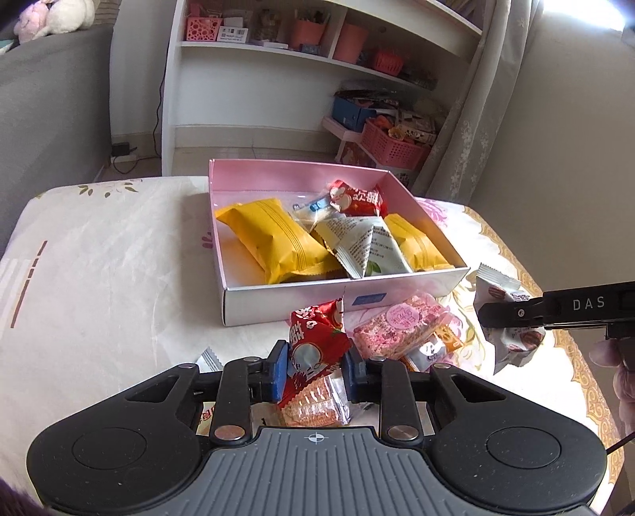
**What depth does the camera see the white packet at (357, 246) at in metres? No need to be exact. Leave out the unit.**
0.25

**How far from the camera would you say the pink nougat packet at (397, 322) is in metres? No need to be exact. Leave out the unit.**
0.23

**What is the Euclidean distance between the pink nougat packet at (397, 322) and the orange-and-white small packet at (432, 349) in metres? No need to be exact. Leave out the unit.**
0.05

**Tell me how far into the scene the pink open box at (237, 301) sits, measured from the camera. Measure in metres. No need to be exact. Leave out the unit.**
0.21

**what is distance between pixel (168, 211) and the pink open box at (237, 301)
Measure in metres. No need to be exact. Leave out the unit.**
0.17

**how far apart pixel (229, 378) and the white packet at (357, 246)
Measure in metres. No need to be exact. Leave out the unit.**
0.18

